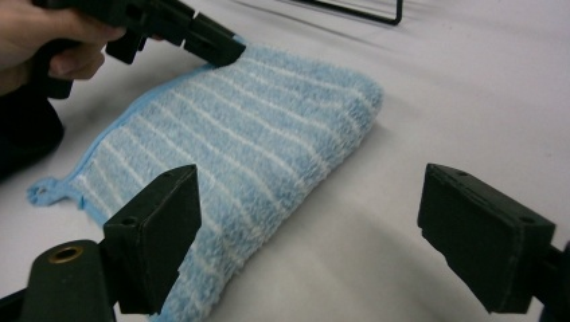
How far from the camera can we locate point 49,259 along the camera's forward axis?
5.9cm

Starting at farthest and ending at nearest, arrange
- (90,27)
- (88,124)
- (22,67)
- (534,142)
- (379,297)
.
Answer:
(88,124) → (22,67) → (90,27) → (534,142) → (379,297)

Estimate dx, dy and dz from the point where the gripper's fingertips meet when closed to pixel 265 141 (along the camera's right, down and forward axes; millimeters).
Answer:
(-19, -17, 42)

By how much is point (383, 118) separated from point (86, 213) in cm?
19.4

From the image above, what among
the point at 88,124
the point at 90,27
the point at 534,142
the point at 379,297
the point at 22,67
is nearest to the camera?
the point at 379,297

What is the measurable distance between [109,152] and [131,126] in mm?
21

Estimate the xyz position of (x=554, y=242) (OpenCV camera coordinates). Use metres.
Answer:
(0.105, 0.032, 0.113)

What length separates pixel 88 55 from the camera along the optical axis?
20.0 centimetres

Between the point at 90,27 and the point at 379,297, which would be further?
the point at 90,27

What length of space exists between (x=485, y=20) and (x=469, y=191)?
18.7 centimetres

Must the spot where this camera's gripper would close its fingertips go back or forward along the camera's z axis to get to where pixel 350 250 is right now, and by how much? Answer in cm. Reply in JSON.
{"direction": "forward", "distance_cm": 1.9}

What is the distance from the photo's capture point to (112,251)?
6.3 centimetres

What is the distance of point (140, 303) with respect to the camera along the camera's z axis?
2.62 inches

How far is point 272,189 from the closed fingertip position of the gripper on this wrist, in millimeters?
28

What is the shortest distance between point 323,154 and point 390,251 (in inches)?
2.09

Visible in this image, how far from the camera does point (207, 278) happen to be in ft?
0.332

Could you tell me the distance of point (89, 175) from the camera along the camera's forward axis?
0.187m

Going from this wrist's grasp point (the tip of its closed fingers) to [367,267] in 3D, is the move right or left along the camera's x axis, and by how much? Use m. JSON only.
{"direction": "right", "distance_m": 0.027}

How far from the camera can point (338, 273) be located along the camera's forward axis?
0.418 feet

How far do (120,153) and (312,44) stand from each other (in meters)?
0.161

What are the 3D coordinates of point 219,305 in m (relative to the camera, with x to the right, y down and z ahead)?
(-0.029, 0.066, 0.132)

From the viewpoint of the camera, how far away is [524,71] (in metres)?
0.166

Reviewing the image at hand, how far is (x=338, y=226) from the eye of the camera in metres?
0.140

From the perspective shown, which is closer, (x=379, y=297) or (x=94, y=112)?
(x=379, y=297)

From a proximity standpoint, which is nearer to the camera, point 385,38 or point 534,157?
point 534,157

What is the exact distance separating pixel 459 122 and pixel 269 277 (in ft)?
0.418

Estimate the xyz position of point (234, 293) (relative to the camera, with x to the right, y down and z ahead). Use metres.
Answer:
(-0.023, 0.061, 0.133)
